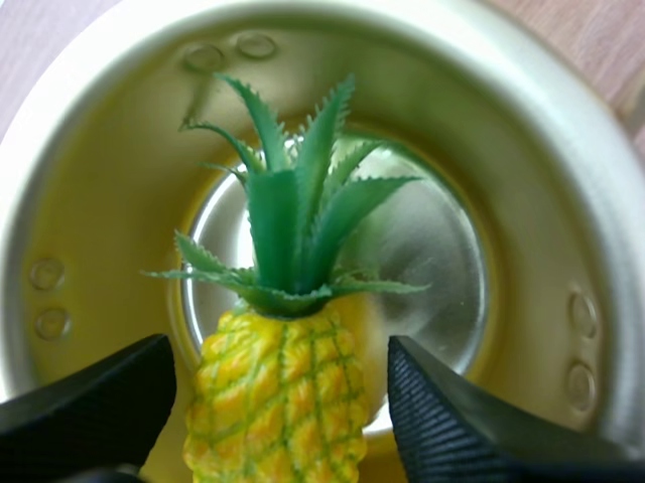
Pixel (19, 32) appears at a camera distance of 18.8 centimetres.
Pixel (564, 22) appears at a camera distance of 13.2 centimetres.
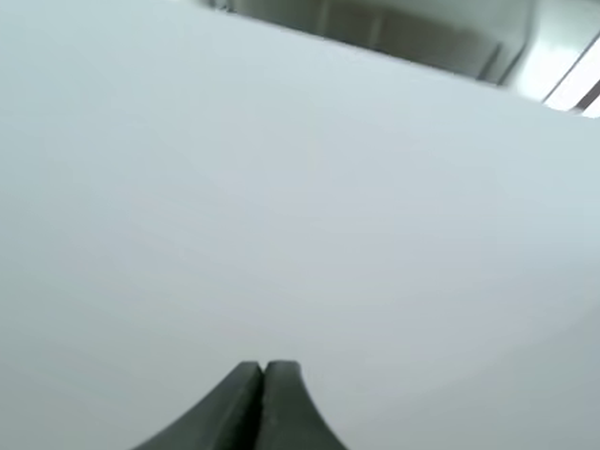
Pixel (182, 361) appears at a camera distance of 49.5 centimetres.
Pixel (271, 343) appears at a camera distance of 50.7 centimetres.
